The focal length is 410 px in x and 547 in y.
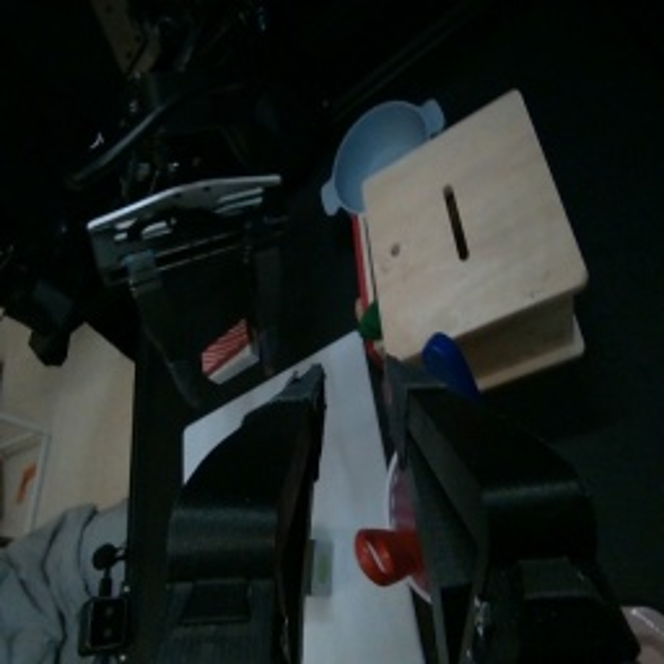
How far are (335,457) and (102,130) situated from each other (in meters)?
0.648

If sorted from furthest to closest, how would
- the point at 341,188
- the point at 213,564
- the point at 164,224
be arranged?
the point at 341,188 → the point at 164,224 → the point at 213,564

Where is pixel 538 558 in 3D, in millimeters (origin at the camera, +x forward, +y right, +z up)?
(71, 37, -30)

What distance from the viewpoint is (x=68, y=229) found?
832 millimetres

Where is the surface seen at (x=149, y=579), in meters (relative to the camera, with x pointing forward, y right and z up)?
(0.517, -0.234, -0.236)

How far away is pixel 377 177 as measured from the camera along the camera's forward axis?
0.387 meters

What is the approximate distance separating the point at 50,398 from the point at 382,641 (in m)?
2.583

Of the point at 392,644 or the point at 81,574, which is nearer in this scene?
the point at 392,644

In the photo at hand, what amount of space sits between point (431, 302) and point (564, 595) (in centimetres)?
26.5

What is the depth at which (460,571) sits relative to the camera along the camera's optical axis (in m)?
0.101

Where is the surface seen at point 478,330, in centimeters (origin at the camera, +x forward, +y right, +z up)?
(30.7, 11.1, 0.2)

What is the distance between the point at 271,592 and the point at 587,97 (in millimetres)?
517

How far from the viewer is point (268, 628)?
0.218 ft

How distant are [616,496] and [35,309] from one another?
2.976 feet

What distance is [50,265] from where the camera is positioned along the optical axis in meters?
0.769

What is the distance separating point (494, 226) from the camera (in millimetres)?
317

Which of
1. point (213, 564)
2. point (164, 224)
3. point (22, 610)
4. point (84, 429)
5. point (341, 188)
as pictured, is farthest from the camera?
point (84, 429)

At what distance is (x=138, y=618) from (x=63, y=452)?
1.955 metres

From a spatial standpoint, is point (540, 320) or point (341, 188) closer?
point (540, 320)

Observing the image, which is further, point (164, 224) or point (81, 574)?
point (81, 574)

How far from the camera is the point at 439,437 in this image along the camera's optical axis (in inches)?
3.55

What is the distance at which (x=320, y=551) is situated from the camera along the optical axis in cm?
40.0

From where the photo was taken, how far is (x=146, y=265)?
308 millimetres
